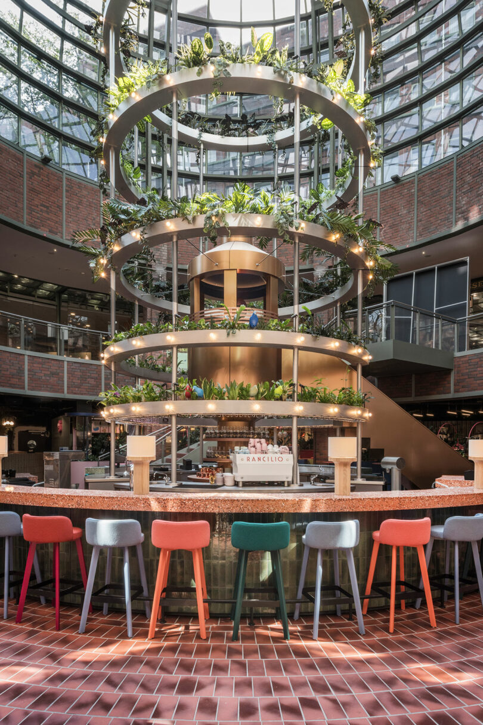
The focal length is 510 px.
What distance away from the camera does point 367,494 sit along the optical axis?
5.03 metres

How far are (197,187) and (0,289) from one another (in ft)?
22.8

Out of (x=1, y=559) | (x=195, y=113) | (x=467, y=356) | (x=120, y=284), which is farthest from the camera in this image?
(x=467, y=356)

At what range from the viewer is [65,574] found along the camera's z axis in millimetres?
5148

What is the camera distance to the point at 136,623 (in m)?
4.56

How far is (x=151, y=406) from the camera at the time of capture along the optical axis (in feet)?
18.4

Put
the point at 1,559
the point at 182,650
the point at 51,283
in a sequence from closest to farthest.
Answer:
the point at 182,650 → the point at 1,559 → the point at 51,283

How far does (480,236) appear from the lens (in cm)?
1300

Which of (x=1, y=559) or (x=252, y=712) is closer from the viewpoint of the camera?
(x=252, y=712)

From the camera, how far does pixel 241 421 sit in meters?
7.41

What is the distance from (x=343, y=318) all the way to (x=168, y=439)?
512cm

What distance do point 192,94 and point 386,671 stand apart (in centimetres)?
600

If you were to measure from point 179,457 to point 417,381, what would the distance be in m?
6.34

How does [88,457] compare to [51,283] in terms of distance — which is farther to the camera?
[51,283]

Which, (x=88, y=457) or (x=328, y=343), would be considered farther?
(x=88, y=457)

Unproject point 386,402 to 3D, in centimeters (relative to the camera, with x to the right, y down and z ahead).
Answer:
(304, 83, 1067)

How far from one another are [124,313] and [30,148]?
6.20 meters

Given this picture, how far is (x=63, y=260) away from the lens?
14719 millimetres

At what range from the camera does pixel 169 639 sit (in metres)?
4.23

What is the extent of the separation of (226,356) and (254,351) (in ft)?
1.30

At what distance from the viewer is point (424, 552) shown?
5.09 meters

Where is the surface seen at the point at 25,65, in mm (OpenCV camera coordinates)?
(-5694, -7820, 13445)

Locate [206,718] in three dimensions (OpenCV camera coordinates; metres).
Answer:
(-0.21, 2.12, 3.03)
